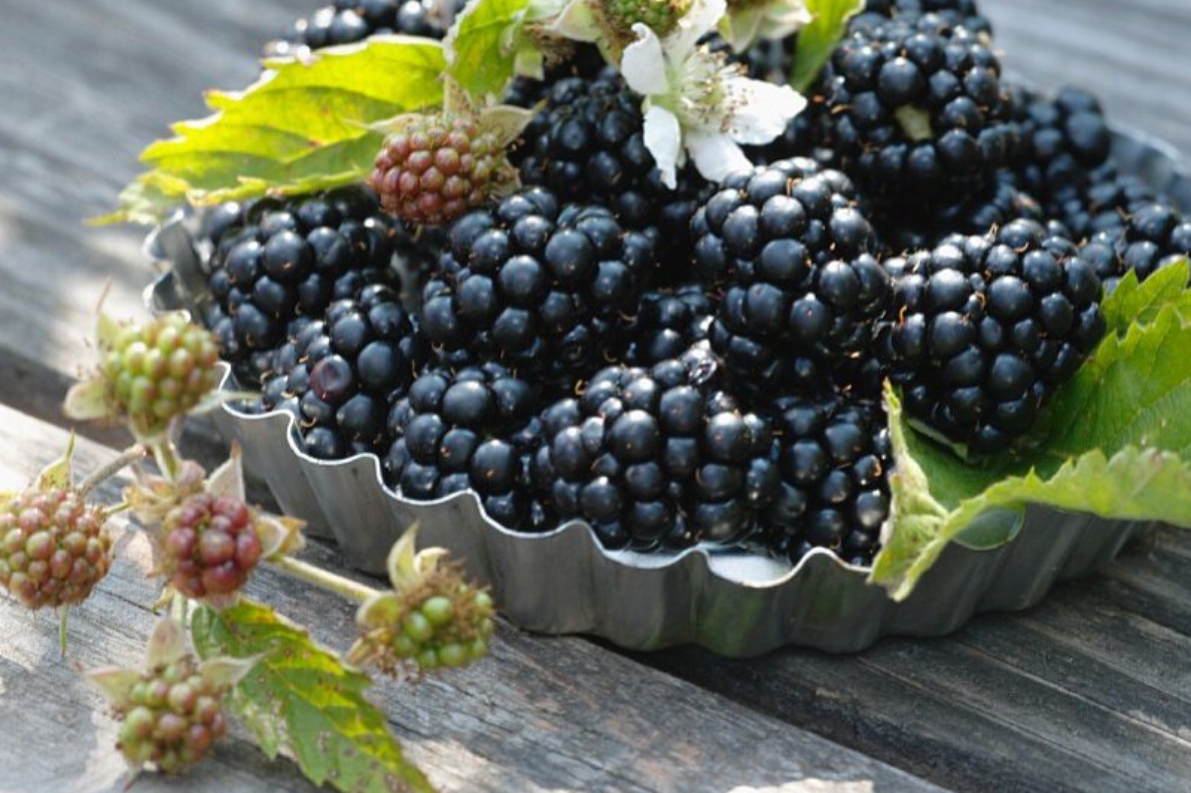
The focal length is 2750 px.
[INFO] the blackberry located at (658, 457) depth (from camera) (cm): 28.7
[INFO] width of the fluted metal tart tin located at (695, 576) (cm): 9.7
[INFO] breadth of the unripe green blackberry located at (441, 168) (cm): 1.5
